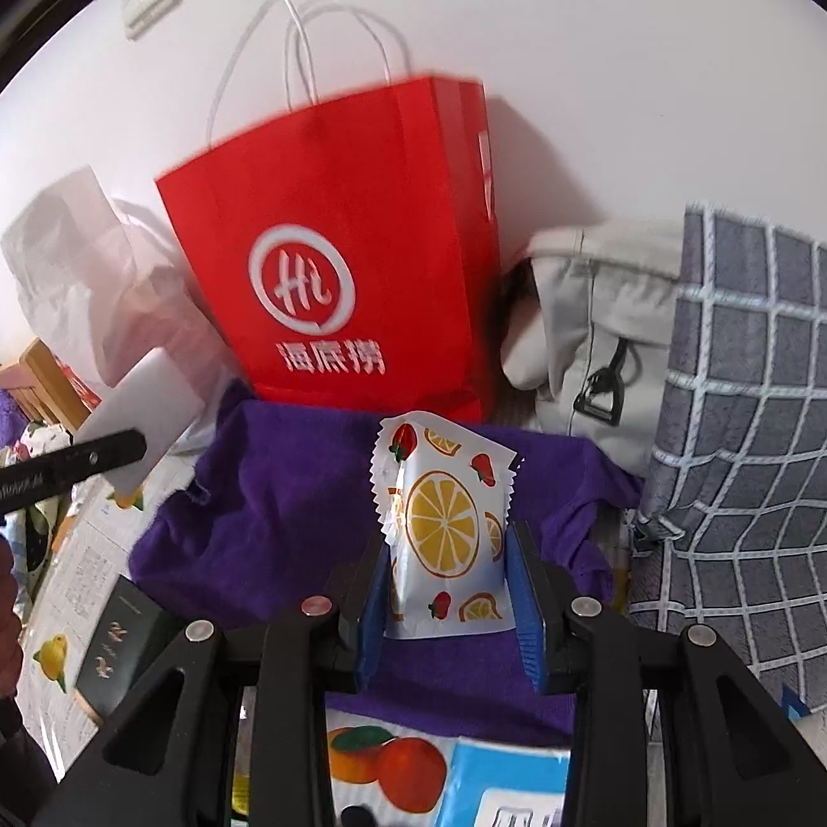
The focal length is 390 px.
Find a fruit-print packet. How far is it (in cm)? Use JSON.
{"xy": [441, 481], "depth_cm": 11.3}
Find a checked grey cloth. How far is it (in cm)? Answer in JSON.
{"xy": [717, 558], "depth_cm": 21.6}
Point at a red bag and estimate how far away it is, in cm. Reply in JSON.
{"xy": [335, 231], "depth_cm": 20.7}
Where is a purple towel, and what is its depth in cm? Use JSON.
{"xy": [275, 506], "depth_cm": 30.3}
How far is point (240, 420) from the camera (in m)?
0.343
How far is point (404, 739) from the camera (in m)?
0.182
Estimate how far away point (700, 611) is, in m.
0.190
